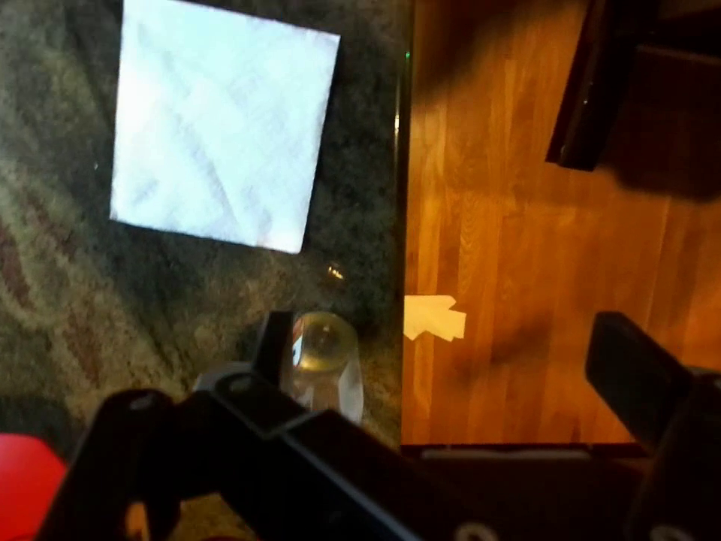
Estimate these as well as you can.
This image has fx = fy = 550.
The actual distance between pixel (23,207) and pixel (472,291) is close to 48.1 inches.
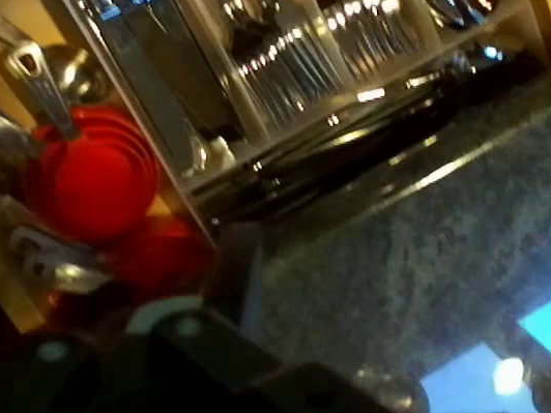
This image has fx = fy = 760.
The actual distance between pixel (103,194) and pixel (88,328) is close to 3.9 inches.
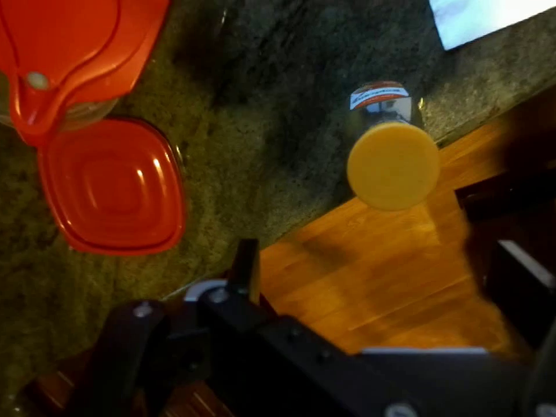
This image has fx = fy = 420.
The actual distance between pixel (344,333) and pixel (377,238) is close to 17.2 inches.
